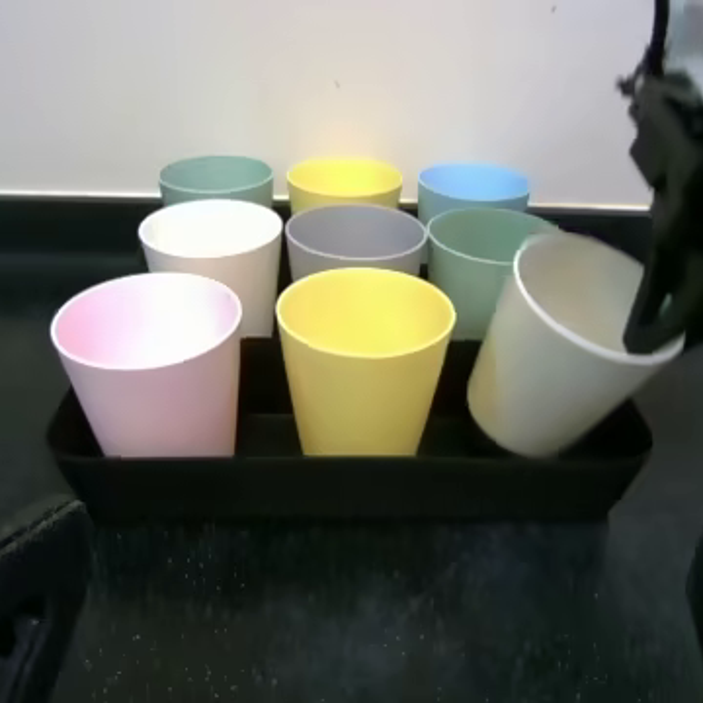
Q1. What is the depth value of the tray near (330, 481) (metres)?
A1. ~0.273 m

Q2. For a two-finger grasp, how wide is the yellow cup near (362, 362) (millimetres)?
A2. ~68 mm

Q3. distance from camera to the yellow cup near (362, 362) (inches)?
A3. ~9.7 in

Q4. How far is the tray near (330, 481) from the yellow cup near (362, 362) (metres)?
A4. ~0.060 m

